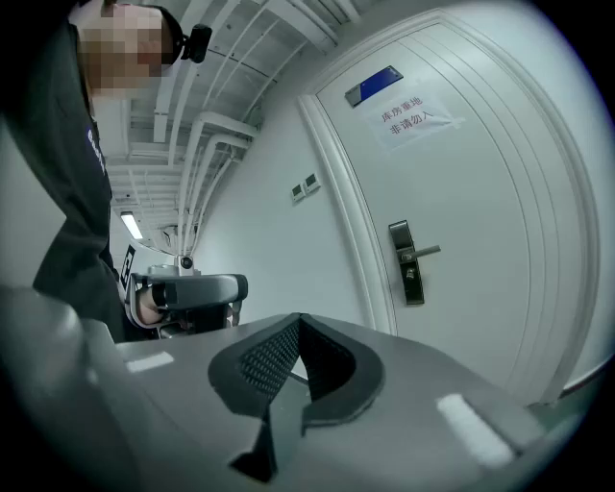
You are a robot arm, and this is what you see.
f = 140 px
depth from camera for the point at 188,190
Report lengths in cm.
I'd say 146.4 cm.

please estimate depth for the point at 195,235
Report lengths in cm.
Estimated at 279.2 cm.

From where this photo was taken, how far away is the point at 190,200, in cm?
Approximately 159.2 cm.

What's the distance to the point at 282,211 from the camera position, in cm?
It's roughly 92.4 cm from the lens.

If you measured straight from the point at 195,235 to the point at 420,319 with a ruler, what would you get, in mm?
roughly 3821 mm

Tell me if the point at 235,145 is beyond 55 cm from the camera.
Yep.

